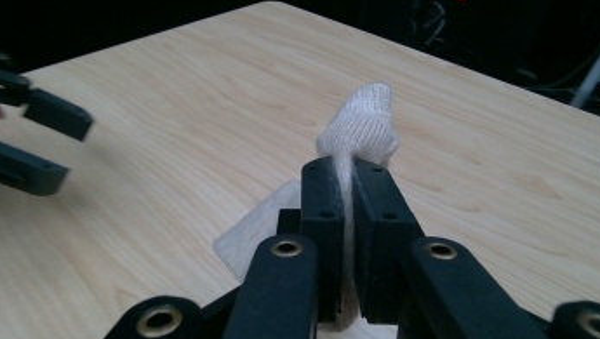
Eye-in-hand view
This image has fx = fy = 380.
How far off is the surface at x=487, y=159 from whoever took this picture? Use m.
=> 0.342 m.
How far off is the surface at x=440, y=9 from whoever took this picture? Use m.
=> 1.622 m.
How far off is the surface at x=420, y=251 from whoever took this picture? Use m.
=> 0.070 m.
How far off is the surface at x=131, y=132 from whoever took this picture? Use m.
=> 0.350 m.
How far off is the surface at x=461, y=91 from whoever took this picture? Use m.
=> 0.435 m.
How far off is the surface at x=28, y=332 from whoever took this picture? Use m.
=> 0.208 m.
